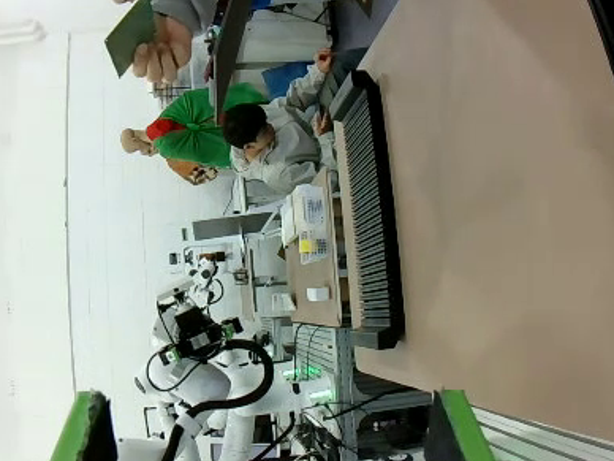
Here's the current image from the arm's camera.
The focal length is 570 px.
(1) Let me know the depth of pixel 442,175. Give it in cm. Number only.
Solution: 75.7
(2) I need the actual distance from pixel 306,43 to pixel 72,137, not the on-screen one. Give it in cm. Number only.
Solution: 255.4
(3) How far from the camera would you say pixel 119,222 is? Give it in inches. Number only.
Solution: 207.8
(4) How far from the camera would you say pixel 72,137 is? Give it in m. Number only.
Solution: 5.279
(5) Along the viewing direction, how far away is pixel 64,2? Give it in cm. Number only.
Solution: 503.3
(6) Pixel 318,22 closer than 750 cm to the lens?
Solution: Yep
